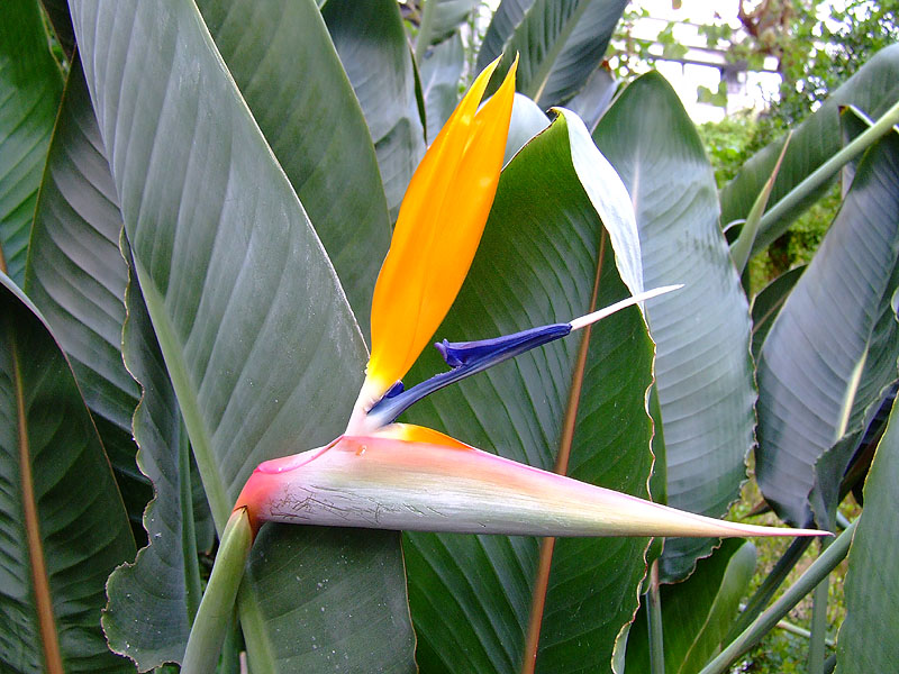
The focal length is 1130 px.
Q: Between the spot at pixel (260, 93) and the broad banana-like leaf seen at (688, 311), which is nearer the lens?
A: the spot at pixel (260, 93)
Q: Between the spot at pixel (82, 453) and the spot at pixel (151, 74), which is at greater depth?
A: the spot at pixel (82, 453)
Q: Find the distance between the blue petal seen at (465, 364) and the camera. A rough figure will do.
A: 14 in
Q: How distant is the broad banana-like leaf seen at (688, 311) from the white pointed sheath seen at (461, 494)? A rough figure will do.
A: 12 in
Q: How far from the camera would you say the white pointed sheath seen at (461, 494) is? A rough figure will do.
A: 13 in
Q: Distance of the spot at pixel (822, 148) from the lens? A rough figure will do.
A: 32 in
Q: Using depth, how far is the blue petal seen at (465, 364) from the spot at pixel (82, 453)? A rough figure will do.
A: 8 in
Q: How distant is the spot at pixel (822, 148) from the spot at pixel (151, 74)? A rough figure will do.
A: 23 in
